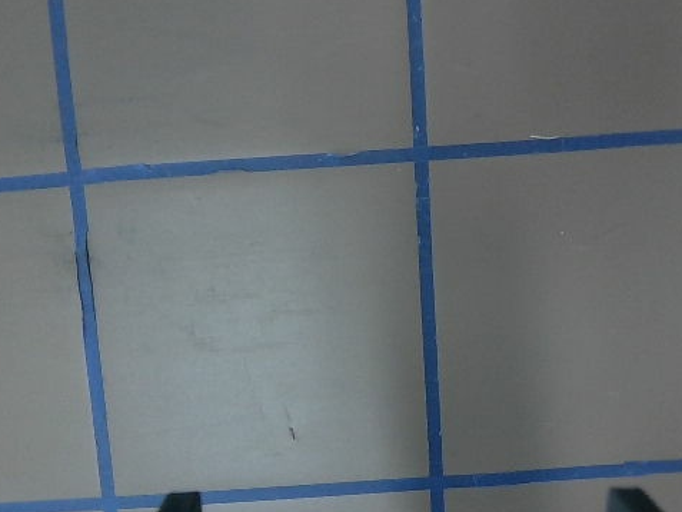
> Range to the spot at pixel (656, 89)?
45.4 cm
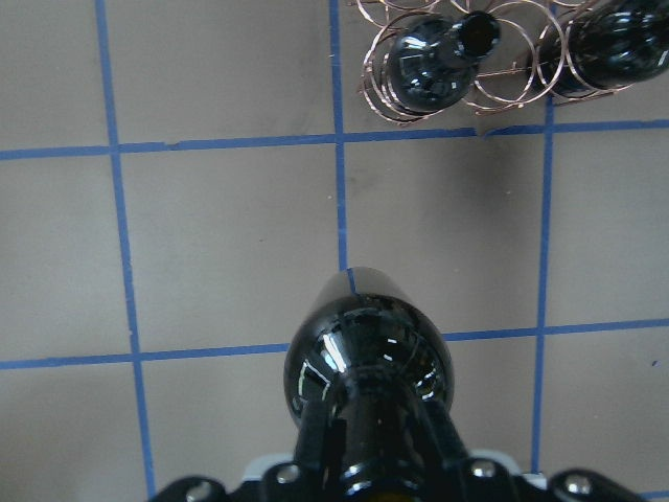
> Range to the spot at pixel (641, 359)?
59.9 cm
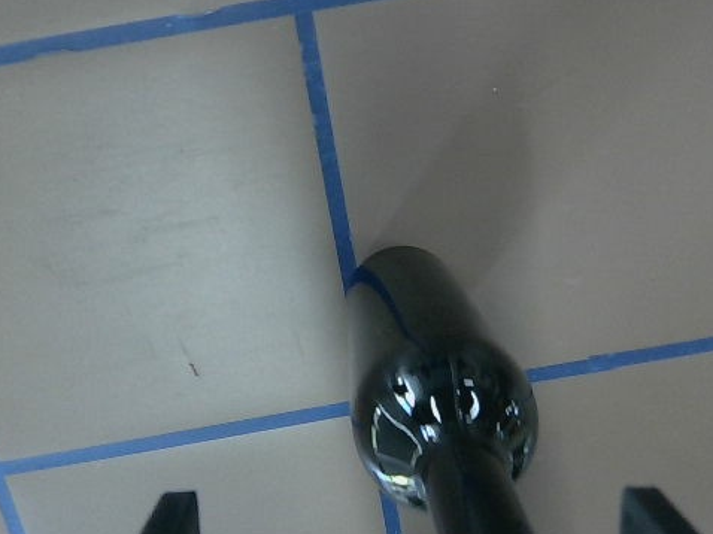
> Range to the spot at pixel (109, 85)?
36.6 cm
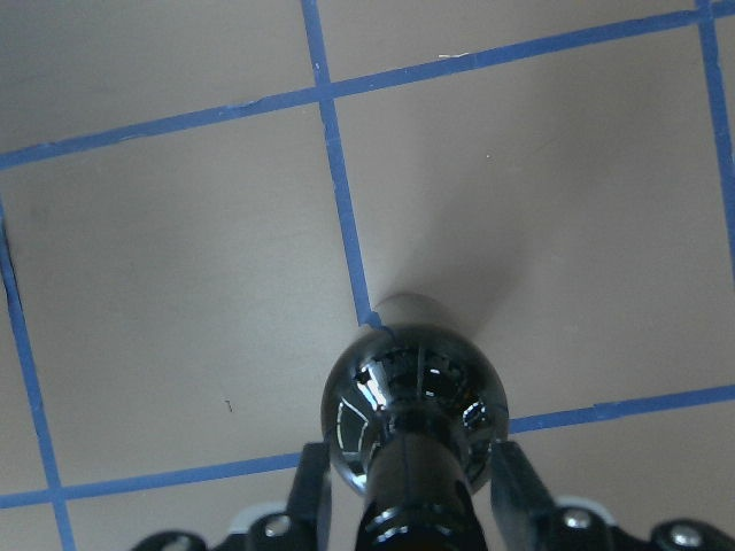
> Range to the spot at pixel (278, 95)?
34.9 cm
